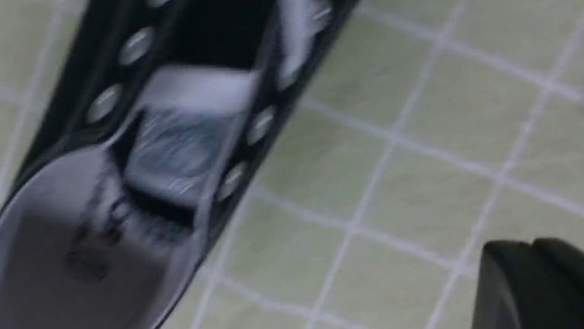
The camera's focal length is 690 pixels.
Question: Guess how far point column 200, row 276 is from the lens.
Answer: That's 11.4in.

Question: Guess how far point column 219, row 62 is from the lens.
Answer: That's 7.9in.

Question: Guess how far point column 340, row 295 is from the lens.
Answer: That's 11.6in.

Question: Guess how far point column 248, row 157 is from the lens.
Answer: That's 8.3in.

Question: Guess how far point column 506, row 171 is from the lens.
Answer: That's 11.2in.

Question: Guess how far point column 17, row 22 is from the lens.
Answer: That's 10.0in.

